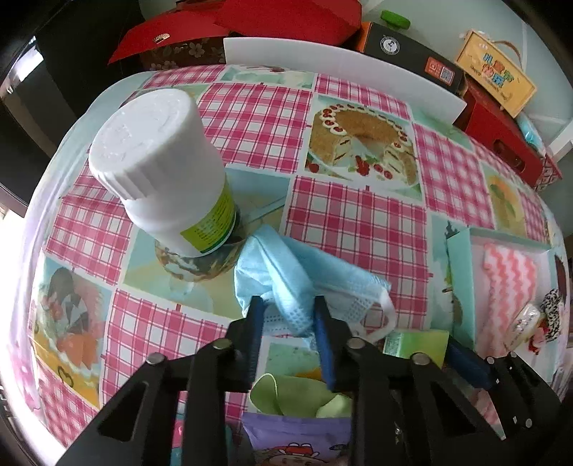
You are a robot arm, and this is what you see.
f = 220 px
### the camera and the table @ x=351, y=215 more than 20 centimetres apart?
no

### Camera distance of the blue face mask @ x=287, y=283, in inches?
4.5 inches

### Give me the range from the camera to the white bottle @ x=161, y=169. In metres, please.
0.064 metres

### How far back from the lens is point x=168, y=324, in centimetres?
13.2 centimetres

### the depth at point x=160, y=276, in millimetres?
143 millimetres

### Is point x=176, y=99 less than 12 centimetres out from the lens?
yes

